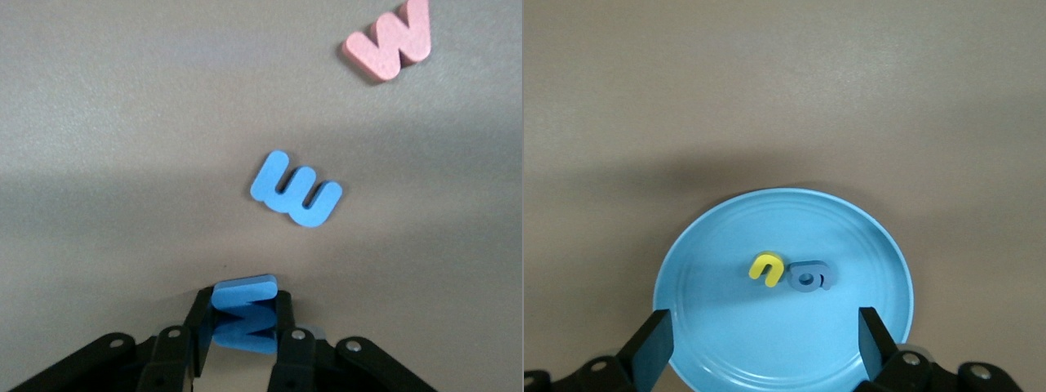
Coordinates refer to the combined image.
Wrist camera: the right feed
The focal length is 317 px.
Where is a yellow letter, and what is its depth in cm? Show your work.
Location: (777, 267)
Endpoints: (754, 261), (781, 274)
Span in the image = sqrt((781 - 754)**2 + (274 - 261)**2) = 30 px
Actual span ~ 2.4 cm
Distance = focal length * actual span / span in the image = 317 * 2.4 / 30 = 25.4 cm
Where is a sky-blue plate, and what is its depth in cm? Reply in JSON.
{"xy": [866, 236], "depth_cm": 24.2}
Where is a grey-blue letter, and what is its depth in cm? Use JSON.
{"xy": [810, 276], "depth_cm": 25.1}
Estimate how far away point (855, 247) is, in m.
0.248
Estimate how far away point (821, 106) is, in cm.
22.9
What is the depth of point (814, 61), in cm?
22.1
